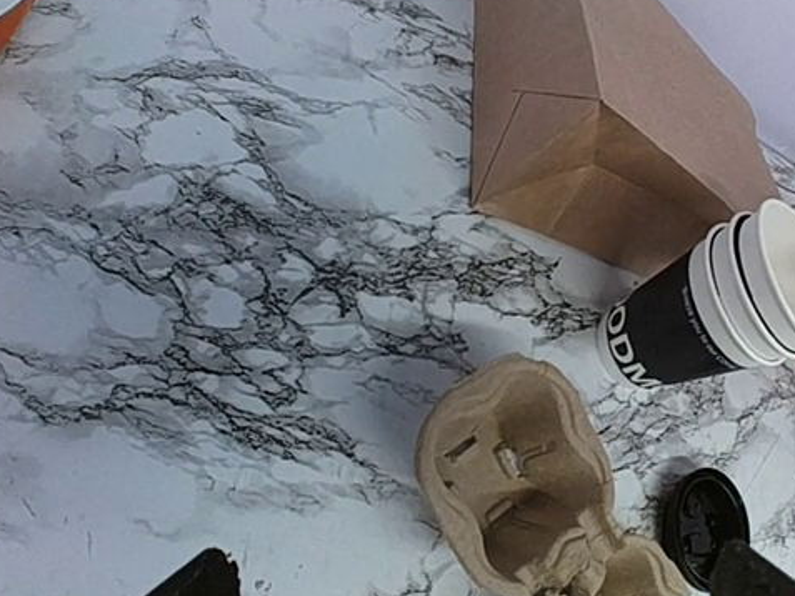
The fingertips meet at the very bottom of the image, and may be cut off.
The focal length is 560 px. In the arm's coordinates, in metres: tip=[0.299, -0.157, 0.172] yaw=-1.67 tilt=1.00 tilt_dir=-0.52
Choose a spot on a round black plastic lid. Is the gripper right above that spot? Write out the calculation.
Round black plastic lid: at (704, 518)
Spot straight below the gripper: (274, 555)
Gap right in the image: about 0.295 m
Gap up in the image: about 0.015 m
Image right, in the arm's axes = (cos(yaw), sin(yaw)) = (cos(-1.67), sin(-1.67)) = (-0.099, -0.995)
Image up, in the arm's axes = (-sin(yaw), cos(yaw)) = (0.995, -0.099)
Move = gap right * image right + gap up * image up = 0.295 * (-0.099, -0.995) + 0.015 * (0.995, -0.099) = (-0.014, -0.295) m
Target = tip + move = (0.299, -0.157) + (-0.014, -0.295) = (0.285, -0.452) m
Length of the move = sqrt((-0.014)^2 + (-0.295)^2) = 0.295 m
Lined up (within 0.02 m)? 0.295 >= 0.02, so no
